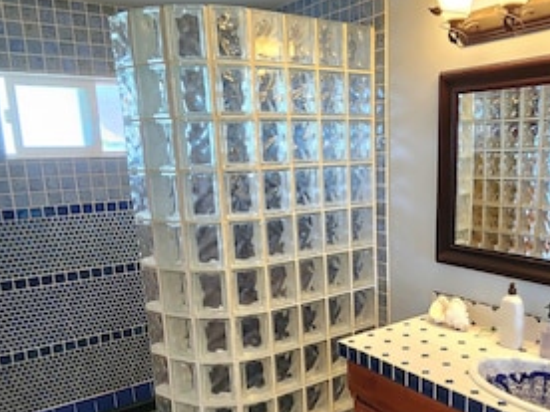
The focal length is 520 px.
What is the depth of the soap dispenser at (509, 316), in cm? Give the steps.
Edge pixels: (511, 282), (510, 349)
Real size ≈ 22.8 cm
Size in pixels = sqrt((511 - 510)^2 + (349 - 282)^2) = 67 px
Depth = focal length * real size / size in pixels = 520 * 22.8 / 67 = 177.0 cm
